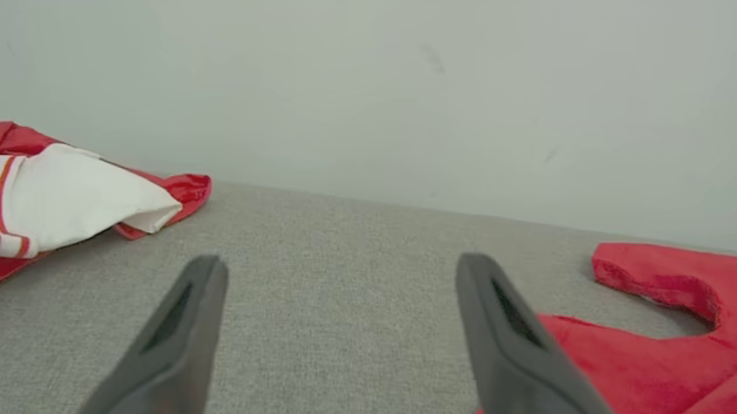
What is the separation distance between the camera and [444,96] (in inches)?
23.95

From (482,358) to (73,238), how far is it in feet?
0.819

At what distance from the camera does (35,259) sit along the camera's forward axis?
274mm

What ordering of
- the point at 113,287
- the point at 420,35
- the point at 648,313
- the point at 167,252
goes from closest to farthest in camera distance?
the point at 113,287, the point at 167,252, the point at 648,313, the point at 420,35

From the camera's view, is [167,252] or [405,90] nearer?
[167,252]

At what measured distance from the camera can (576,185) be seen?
0.677 m

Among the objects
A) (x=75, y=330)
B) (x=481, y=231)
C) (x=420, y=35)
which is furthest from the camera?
(x=420, y=35)

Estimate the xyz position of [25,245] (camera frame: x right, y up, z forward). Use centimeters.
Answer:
(-15.6, -1.8, 25.3)

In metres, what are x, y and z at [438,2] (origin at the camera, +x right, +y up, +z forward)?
(0.066, 0.197, 0.561)

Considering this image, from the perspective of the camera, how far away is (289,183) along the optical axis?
63.7 cm

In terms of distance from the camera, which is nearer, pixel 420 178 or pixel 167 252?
pixel 167 252

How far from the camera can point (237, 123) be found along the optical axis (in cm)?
59.8

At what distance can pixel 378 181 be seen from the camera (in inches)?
25.51

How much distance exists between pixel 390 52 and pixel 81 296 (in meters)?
0.399

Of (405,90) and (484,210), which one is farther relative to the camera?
(484,210)

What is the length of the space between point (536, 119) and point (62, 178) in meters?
0.476

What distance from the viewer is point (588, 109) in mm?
632

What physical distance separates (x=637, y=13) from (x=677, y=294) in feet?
1.132

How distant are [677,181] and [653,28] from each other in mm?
187

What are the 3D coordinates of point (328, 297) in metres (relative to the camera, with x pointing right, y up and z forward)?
(-0.022, -0.048, 0.308)

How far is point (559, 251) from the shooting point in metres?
0.418

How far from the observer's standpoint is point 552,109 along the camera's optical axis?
628 millimetres

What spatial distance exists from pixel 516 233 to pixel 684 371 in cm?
16.6
